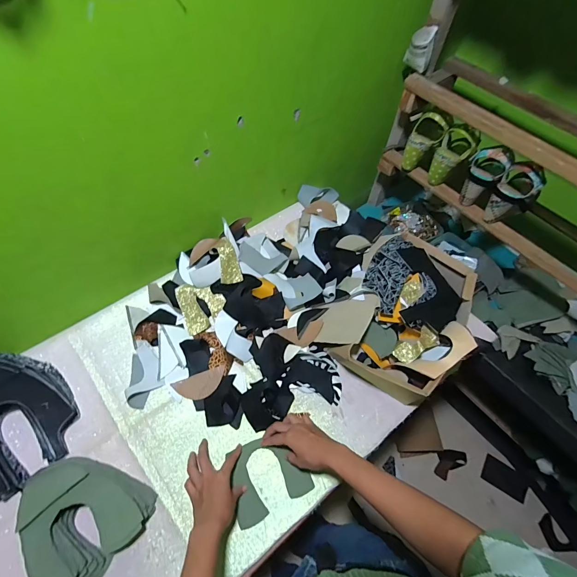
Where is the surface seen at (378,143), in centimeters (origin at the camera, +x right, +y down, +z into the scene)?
(30.4, -48.9, 110.0)

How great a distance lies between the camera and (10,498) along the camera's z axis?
54.8cm

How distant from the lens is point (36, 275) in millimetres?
600

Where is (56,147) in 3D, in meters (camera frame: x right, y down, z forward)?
(-0.362, -0.220, 0.512)

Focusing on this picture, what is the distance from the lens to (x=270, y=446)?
0.610m

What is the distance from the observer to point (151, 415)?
633mm

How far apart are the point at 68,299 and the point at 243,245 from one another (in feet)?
1.297

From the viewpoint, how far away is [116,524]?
50.5 cm

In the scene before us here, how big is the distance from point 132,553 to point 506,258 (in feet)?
4.081

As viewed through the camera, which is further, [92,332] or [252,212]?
[252,212]

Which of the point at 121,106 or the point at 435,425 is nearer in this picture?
the point at 121,106

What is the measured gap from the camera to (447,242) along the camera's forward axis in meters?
1.046

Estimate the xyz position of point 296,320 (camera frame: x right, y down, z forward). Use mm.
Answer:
(17, 73, 730)

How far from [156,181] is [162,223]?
0.329 ft

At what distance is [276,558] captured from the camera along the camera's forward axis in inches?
43.04

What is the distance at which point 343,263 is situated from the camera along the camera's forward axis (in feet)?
2.520

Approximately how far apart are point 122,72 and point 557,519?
1.937 m

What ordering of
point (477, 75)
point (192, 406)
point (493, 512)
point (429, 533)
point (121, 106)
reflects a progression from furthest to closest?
point (493, 512), point (477, 75), point (192, 406), point (121, 106), point (429, 533)

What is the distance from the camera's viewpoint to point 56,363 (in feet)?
2.233

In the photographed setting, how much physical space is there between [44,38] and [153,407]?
1.942ft

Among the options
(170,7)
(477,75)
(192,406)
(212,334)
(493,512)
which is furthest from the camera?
(493,512)

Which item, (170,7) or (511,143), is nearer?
(170,7)

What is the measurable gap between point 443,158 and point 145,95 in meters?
0.678
